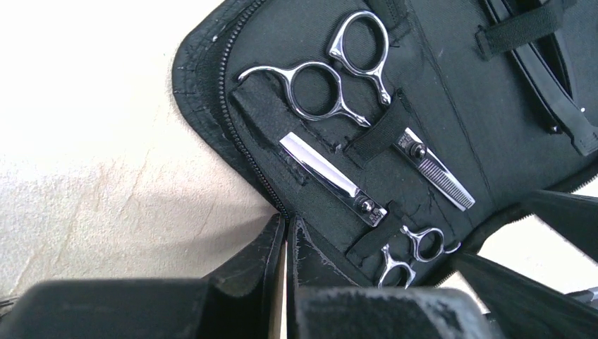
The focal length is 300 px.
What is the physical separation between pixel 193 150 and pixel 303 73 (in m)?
0.057

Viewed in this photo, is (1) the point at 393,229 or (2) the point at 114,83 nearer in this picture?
(2) the point at 114,83

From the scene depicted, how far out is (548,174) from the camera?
0.705 feet

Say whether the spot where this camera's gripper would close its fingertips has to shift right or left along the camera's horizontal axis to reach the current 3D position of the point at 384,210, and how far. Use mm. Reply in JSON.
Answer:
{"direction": "right", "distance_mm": 54}

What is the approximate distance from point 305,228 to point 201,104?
6.4cm

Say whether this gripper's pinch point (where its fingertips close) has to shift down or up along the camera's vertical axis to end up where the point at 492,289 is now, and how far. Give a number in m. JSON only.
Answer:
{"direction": "down", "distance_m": 0.027}

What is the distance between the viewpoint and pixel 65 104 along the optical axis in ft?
0.335

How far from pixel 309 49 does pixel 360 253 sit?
112 millimetres

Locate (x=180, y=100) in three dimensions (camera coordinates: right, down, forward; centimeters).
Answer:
(-4.7, -2.7, 11.5)

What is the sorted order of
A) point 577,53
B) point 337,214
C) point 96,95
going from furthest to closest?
point 577,53
point 337,214
point 96,95

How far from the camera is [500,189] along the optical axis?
20.7 cm

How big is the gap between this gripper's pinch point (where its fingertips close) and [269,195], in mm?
16

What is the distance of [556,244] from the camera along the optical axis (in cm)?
27.6

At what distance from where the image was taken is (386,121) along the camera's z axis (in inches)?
5.94

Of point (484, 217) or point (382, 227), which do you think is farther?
point (484, 217)

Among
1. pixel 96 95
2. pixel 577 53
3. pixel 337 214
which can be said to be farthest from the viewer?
pixel 577 53

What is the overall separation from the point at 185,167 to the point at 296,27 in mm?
74

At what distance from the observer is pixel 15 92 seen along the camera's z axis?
0.096 meters

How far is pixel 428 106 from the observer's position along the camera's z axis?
0.165m

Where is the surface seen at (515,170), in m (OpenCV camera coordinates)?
(0.145, -0.001, 0.205)

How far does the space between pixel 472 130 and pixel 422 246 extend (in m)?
0.078

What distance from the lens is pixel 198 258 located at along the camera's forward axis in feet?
0.459

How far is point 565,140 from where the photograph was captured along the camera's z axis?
20.9 cm

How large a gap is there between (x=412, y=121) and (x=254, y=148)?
0.087 meters

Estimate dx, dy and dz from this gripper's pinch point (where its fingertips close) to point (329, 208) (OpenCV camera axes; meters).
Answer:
(0.021, -0.005, 0.010)

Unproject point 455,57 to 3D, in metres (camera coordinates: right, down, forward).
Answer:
(0.082, -0.062, 0.162)

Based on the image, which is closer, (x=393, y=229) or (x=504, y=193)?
(x=393, y=229)
